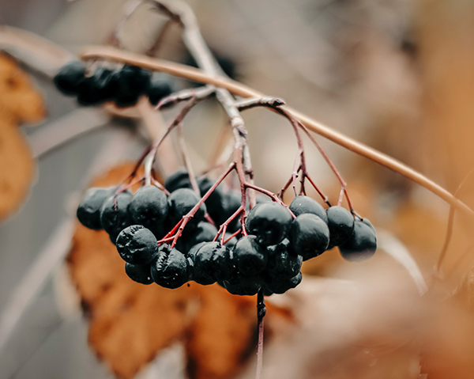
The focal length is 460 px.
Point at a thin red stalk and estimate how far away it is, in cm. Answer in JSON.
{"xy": [330, 165], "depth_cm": 11.5}
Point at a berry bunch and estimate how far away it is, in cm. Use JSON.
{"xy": [227, 253], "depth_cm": 9.6}
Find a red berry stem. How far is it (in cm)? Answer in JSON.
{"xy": [197, 206], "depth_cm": 10.0}
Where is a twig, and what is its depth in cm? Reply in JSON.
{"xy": [185, 96], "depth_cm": 11.9}
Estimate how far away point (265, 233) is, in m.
0.091
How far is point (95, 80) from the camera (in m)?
0.161
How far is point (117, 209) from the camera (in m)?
0.111
